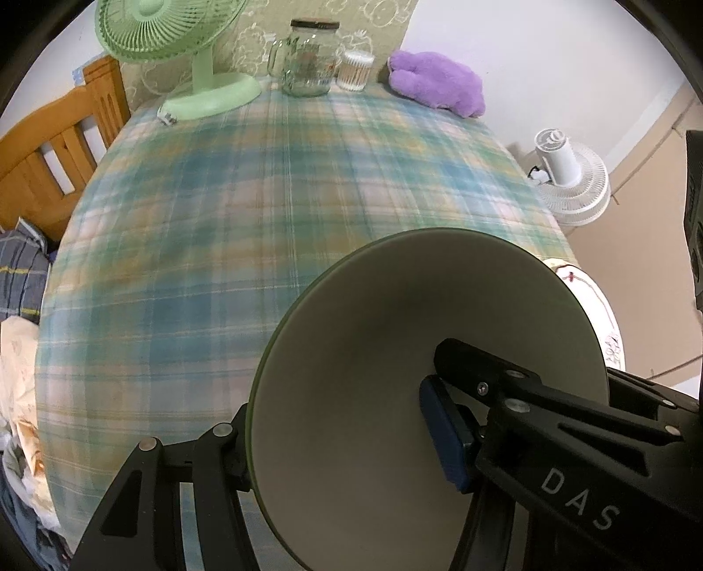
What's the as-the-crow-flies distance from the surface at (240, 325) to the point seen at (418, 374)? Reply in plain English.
distance from the surface at (240, 325) to the point seen at (418, 374) is roughly 126 millimetres
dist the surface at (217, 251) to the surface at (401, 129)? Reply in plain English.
The surface at (401, 129) lies at a distance from the surface at (217, 251) of about 312 millimetres.
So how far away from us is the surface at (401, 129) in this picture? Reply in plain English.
The surface at (401, 129) is at a depth of 331 millimetres.
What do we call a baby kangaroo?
A baby kangaroo is called a joey.
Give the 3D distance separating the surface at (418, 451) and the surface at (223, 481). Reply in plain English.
A straight line from the surface at (418, 451) to the surface at (223, 481) would be 86 millimetres long.
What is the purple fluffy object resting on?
The table with the plaid cloth
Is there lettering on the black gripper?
Yes, it says DAS
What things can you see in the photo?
There is a bowl held by a black gripper, a table with a plaid cloth, a green fan, a white fan, a glass jar, a small container, a purple fluffy object, a white dish, some cloth and a wooden chair back.
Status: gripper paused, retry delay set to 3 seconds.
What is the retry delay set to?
3 seconds
